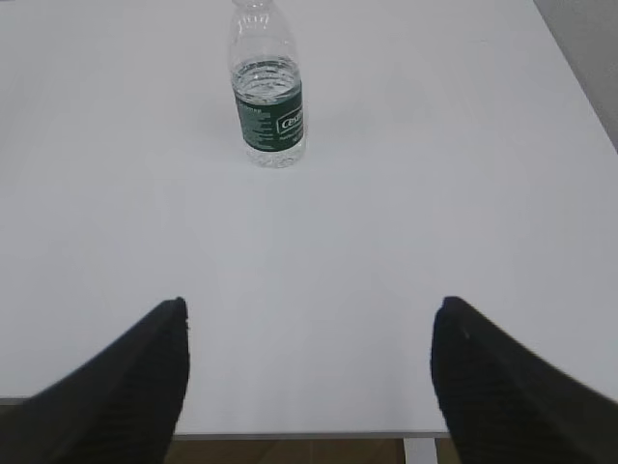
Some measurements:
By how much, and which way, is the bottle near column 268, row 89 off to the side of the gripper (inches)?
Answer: It comes to 1.0 inches left.
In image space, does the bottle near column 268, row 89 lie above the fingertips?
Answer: Yes.
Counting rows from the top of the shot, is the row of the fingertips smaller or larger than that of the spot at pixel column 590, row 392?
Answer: The row number is smaller for the fingertips.
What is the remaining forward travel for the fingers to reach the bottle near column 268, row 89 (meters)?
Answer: That'd be 0.297 meters.
